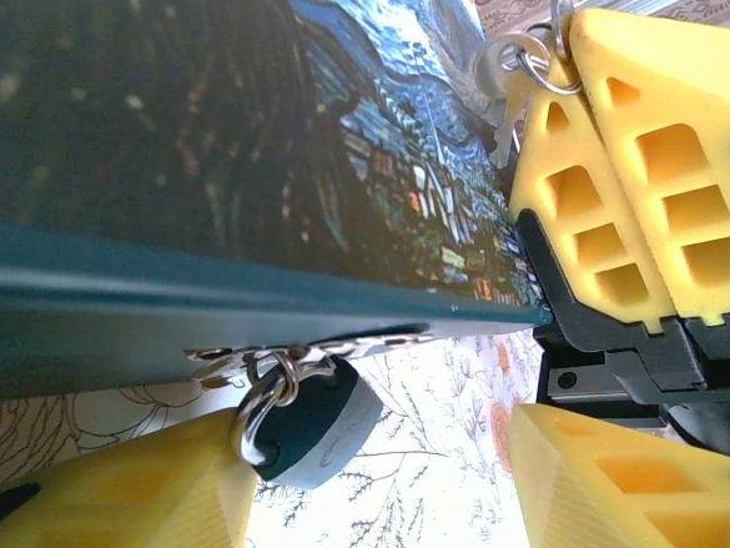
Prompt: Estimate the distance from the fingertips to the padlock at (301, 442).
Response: About 1.6 centimetres from the padlock at (301, 442).

